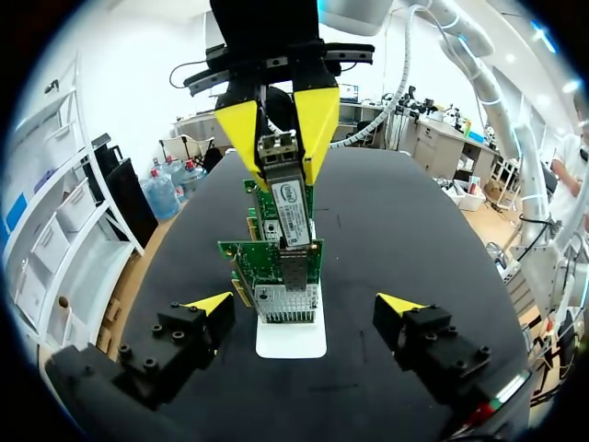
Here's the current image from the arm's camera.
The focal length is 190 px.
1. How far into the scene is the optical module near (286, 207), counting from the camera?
3.5 inches
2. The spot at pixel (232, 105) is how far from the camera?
4.1 inches
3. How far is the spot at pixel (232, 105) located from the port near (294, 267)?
4.4 inches
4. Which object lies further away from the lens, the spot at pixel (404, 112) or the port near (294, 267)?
the spot at pixel (404, 112)
